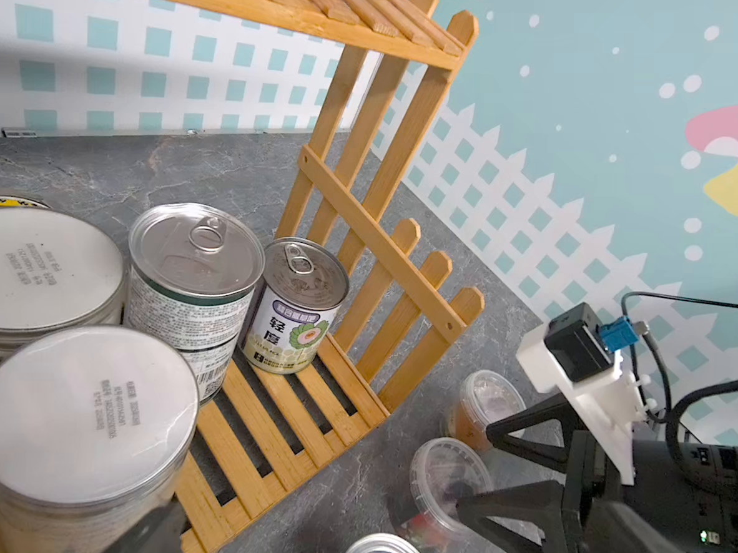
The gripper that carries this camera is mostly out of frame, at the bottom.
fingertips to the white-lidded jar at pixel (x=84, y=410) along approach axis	8.0 centimeters
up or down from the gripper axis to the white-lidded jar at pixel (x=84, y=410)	down
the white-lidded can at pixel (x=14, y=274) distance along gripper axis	12.8 centimeters
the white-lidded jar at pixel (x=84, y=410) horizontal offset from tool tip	12.9 centimeters left
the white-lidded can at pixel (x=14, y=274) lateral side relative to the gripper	left
